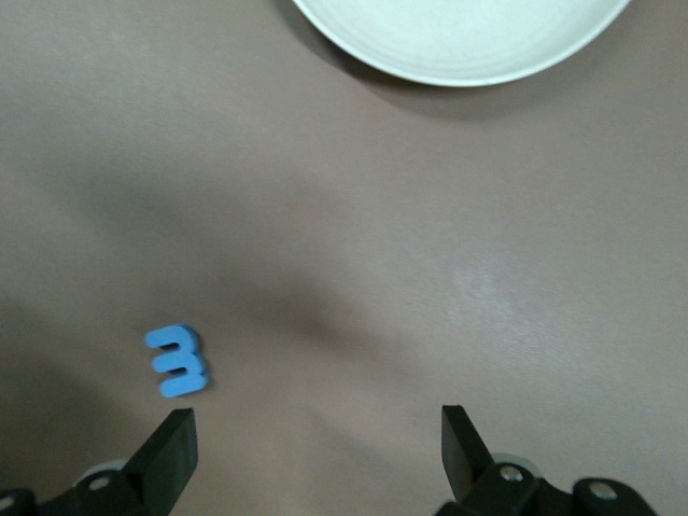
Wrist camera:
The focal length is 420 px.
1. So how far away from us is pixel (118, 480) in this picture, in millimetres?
Approx. 104 millimetres.
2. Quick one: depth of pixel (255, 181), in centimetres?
Approx. 22.3 centimetres.
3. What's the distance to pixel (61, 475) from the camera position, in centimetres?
Approx. 22.9 centimetres.
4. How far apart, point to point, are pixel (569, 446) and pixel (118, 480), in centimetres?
Approx. 23.0 centimetres.
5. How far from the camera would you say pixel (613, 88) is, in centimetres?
Approx. 22.4 centimetres.
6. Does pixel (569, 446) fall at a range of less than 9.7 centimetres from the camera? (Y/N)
N.
